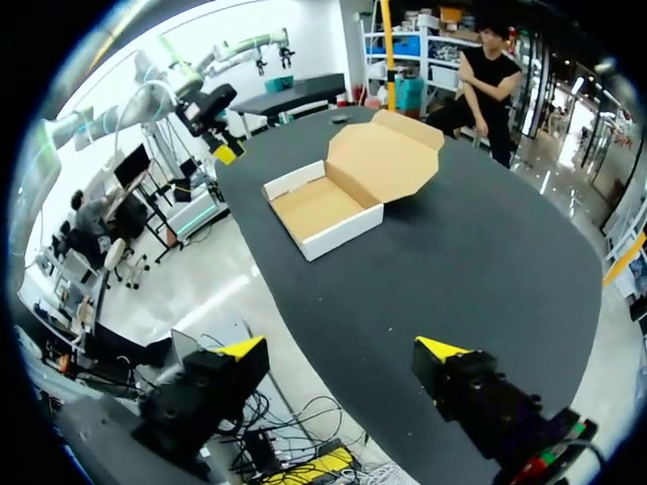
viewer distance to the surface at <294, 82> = 114.4 cm
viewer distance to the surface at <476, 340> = 22.2 cm
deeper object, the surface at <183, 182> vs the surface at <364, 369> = the surface at <183, 182>
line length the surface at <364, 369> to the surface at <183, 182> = 188.0 cm
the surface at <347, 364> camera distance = 23.4 cm
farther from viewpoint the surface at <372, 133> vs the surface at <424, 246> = the surface at <372, 133>
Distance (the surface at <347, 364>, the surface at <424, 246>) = 21.1 cm
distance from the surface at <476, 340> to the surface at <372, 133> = 41.6 cm
